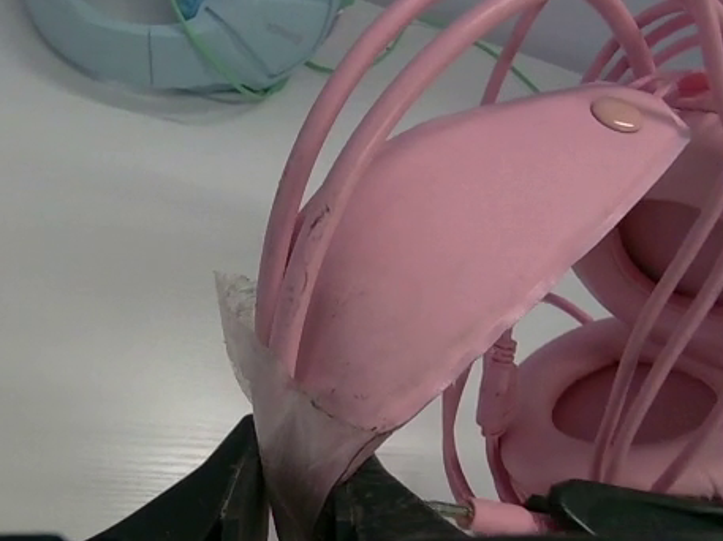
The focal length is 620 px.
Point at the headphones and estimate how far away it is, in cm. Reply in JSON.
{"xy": [247, 29], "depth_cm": 38.0}
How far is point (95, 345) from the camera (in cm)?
31.5
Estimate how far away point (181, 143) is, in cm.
39.9
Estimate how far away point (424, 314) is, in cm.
11.0
